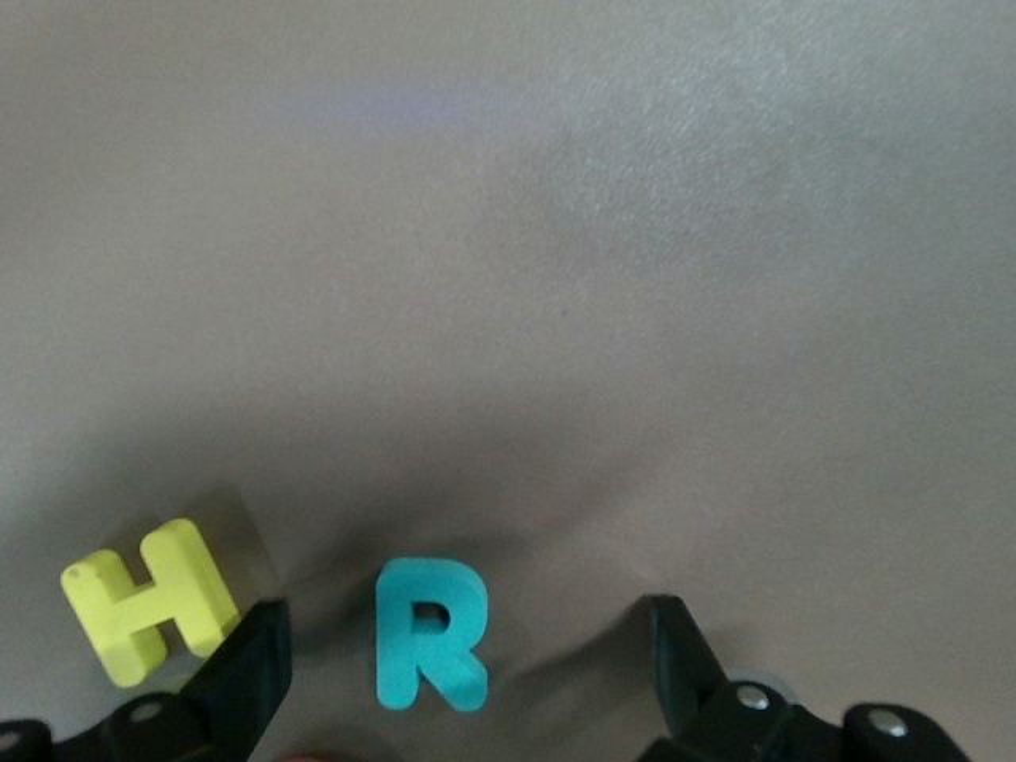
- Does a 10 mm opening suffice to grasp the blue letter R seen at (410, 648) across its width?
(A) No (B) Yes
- A
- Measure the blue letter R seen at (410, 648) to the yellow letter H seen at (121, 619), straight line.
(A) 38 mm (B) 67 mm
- B
